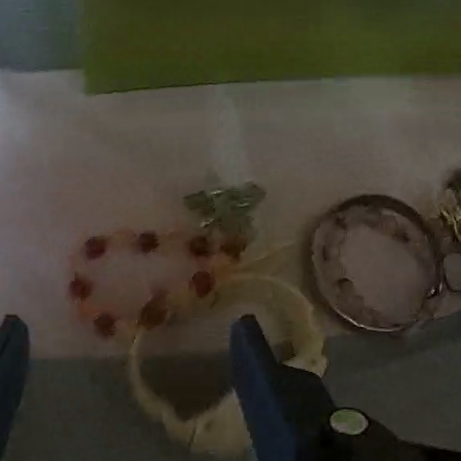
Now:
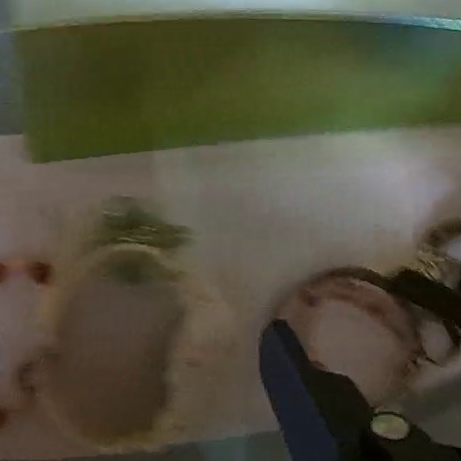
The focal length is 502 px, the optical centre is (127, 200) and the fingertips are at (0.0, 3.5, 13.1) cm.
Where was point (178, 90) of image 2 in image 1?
[225, 32]
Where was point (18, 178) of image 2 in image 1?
[76, 109]
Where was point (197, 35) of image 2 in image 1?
out of view
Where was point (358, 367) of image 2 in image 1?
[384, 291]
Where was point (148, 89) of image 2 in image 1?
[197, 30]
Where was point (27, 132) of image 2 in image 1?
[85, 67]
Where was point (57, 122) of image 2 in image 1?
[114, 56]
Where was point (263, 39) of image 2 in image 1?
out of view
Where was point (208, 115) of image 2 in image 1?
[251, 56]
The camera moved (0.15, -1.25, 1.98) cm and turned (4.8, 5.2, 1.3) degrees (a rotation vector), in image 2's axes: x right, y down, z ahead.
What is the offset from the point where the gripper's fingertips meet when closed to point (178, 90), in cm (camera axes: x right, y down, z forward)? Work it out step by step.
Match in image 1: (225, 32)
Lens distortion: too large to triangulate
Depth ≈ 17.3 cm
Right of the camera = (x − centre x) × depth / focal length = (178 − 127) × 17.3 / 502 = 1.8 cm
Down from the camera = (y − centre y) × depth / focal length = (90 − 200) × 17.3 / 502 = -3.8 cm
Offset = (right, down, depth) − fingertips = (1.8, -3.8, 17.3) − (0.0, 3.5, 13.1) = (1.8, -7.3, 4.2) cm
Would closing now pinch that exact spot? no
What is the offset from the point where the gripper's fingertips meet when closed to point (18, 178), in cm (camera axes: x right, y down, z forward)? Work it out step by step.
Match in image 1: (76, 109)
Lens distortion: too large to triangulate
Depth ≈ 19.4 cm
Right of the camera = (x − centre x) × depth / focal length = (18 − 127) × 19.4 / 502 = -4.2 cm
Down from the camera = (y − centre y) × depth / focal length = (178 − 200) × 19.4 / 502 = -0.9 cm
Offset = (right, down, depth) − fingertips = (-4.2, -0.9, 19.4) − (0.0, 3.5, 13.1) = (-4.2, -4.4, 6.3) cm
Would closing now pinch that exact spot? no
